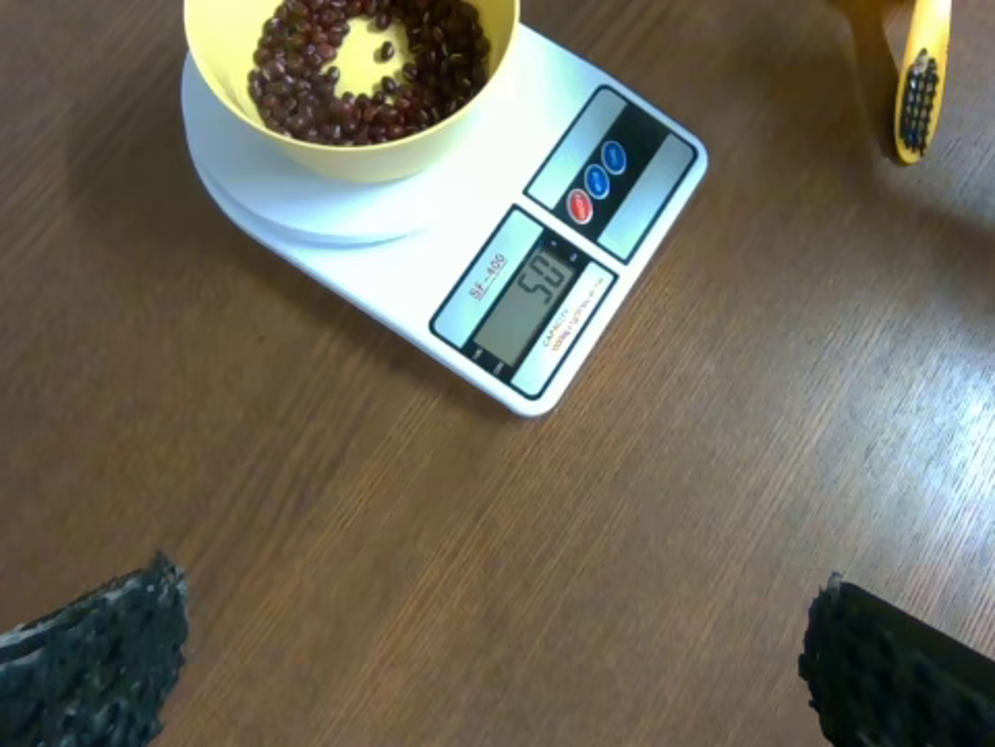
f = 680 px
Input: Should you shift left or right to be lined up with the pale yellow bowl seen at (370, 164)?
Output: Left
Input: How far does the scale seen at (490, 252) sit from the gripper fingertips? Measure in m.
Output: Around 0.212 m
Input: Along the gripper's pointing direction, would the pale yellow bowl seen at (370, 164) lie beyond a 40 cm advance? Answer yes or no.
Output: No
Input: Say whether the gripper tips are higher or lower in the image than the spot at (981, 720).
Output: Higher
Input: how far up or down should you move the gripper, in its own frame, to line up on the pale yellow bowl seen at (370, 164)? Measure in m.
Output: 0.034 m up
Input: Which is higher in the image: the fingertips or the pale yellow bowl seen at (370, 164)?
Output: The pale yellow bowl seen at (370, 164)
